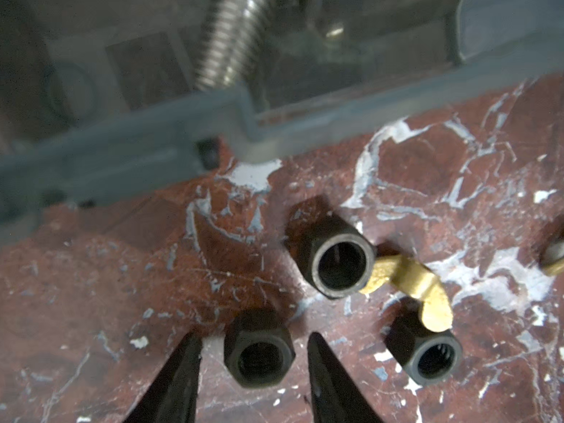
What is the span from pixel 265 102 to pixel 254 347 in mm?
84

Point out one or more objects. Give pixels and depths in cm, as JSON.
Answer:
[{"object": "black nut", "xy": [258, 355], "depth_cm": 9.4}]

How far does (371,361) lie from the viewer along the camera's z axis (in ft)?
0.382

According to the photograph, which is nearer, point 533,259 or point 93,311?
point 93,311

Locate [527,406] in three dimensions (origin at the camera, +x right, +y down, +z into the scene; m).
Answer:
(0.131, 0.098, 0.147)

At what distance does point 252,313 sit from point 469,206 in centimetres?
9.5

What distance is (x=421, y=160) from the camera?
9.6 centimetres

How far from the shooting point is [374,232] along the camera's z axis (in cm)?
10.0

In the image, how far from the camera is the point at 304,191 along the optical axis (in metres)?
0.089

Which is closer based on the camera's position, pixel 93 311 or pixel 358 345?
pixel 93 311

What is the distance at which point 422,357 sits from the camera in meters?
0.109

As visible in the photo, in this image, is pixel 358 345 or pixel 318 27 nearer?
pixel 318 27

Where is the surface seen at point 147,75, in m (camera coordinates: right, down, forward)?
(-0.040, -0.038, 0.068)

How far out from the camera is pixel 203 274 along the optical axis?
89 mm

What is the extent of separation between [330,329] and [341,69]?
0.308 ft

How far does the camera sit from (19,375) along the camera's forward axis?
0.082 metres

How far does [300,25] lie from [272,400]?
0.138 metres

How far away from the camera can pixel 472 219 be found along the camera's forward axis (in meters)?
0.108
